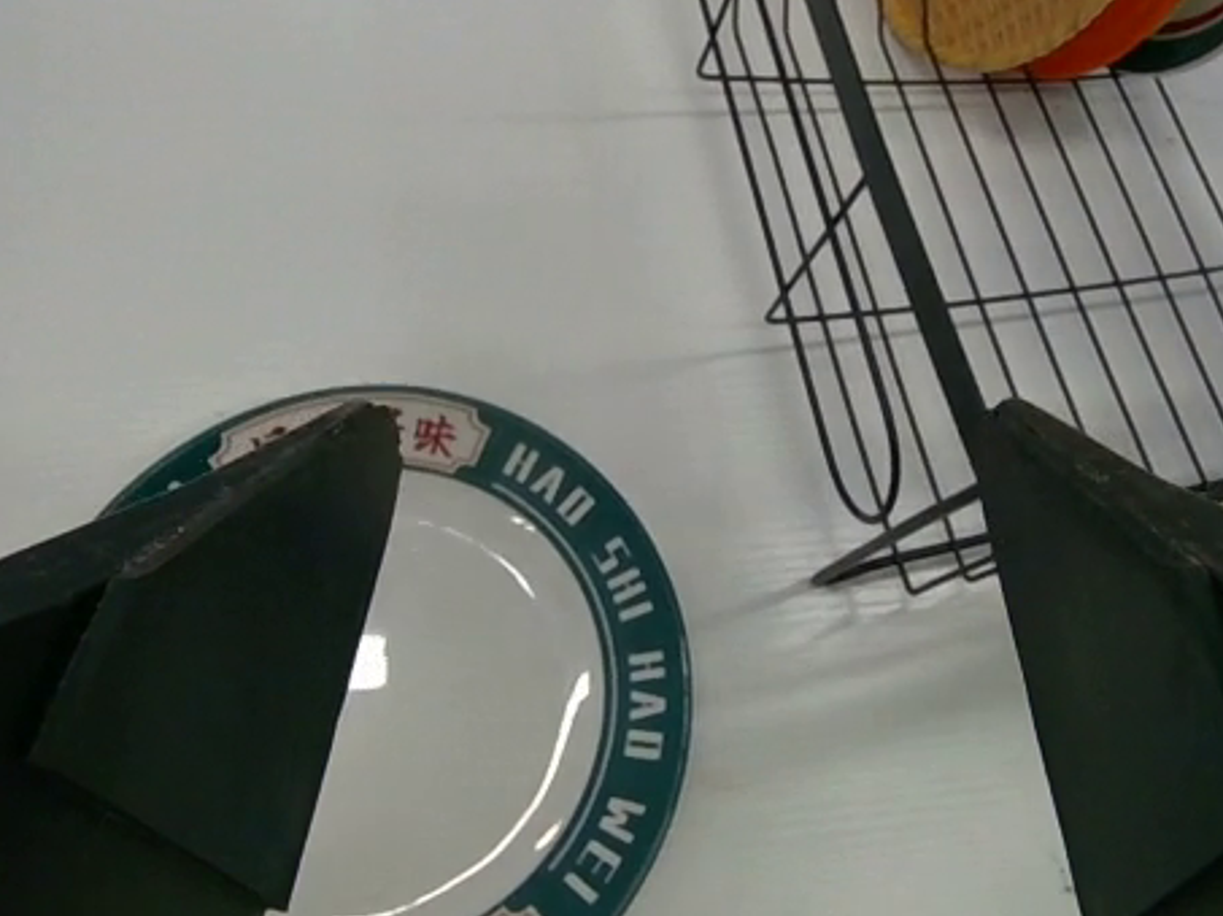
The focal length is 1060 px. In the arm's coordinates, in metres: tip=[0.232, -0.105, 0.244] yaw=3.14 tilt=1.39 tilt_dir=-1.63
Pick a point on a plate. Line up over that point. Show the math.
Plate: at (514, 733)
Where the gripper would land: (504, 675)
Error right in the image ≈ 0.005 m
Error up in the image ≈ -0.018 m
Image right, in the arm's axes = (cos(yaw), sin(yaw)) = (cos(3.14), sin(3.14)) = (-1.000, 0.002)
Image up, in the arm's axes = (-sin(yaw), cos(yaw)) = (-0.002, -1.000)
Move = error right × image right + error up × image up = 0.005 × (-1.000, 0.002) + (-0.018) × (-0.002, -1.000) = (-0.005, 0.018) m
New position = tip + move = (0.232, -0.105) + (-0.005, 0.018) = (0.227, -0.087) m
Length of the move = √((-0.005)² + 0.018²) = 0.019 m
Already lined up (within 0.02 m)? 0.019 < 0.02, so yes
